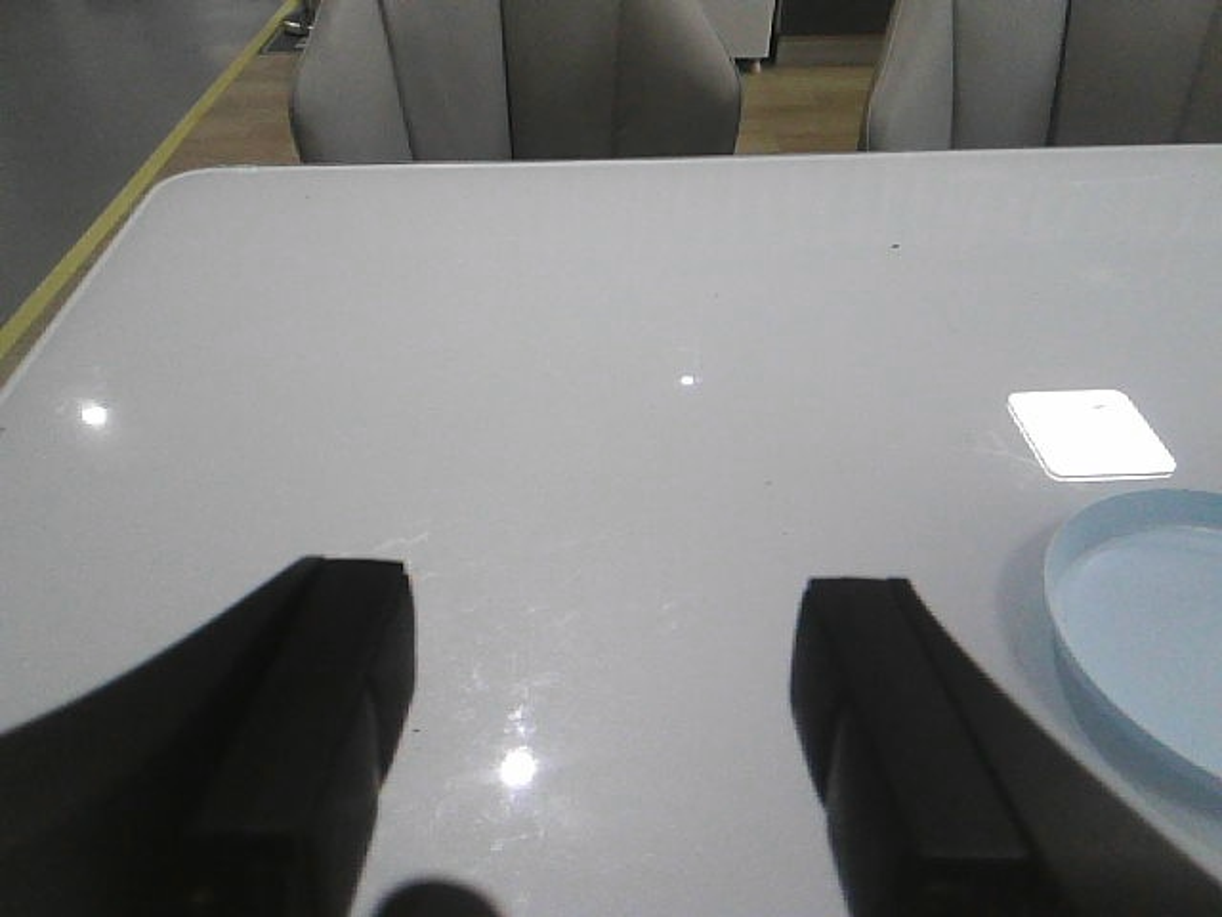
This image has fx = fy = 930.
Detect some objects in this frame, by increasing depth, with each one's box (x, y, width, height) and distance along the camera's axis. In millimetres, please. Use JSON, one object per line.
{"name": "light blue plate", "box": [1044, 489, 178, 304], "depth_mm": 465}
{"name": "gray chair", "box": [861, 0, 361, 151], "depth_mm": 992}
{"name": "gray chair", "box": [292, 0, 449, 162], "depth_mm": 1010}

